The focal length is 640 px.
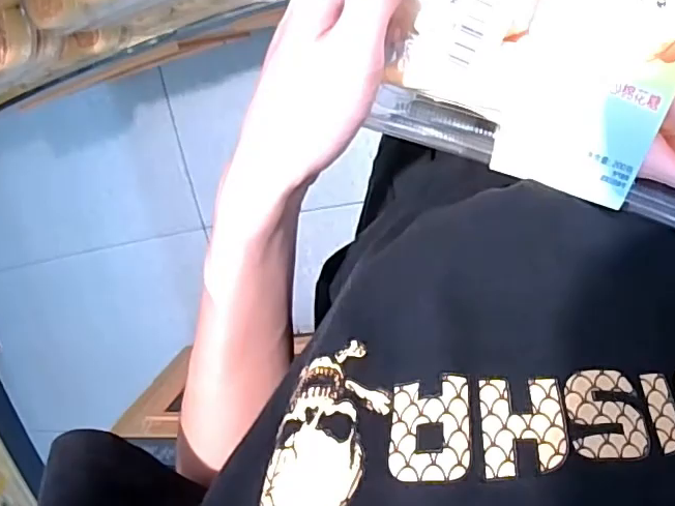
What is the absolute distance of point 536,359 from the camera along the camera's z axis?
0.713 feet

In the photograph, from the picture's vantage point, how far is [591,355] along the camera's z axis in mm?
217

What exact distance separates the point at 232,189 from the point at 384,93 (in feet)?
0.271

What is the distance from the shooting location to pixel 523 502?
0.181 m

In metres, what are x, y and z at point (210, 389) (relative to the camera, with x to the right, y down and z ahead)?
(-0.067, 0.069, 0.321)

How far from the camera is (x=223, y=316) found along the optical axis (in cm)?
29.2

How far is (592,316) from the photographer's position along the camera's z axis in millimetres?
227

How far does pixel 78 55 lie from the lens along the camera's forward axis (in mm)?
775

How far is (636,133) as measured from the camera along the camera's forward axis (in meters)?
0.237

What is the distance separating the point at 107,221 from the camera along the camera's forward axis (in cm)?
157.1

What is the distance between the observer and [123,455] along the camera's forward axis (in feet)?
0.965

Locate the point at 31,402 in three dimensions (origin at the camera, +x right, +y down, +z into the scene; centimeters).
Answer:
(-105.3, 47.7, 194.1)

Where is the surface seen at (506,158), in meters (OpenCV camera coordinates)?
(0.072, -0.042, 0.268)
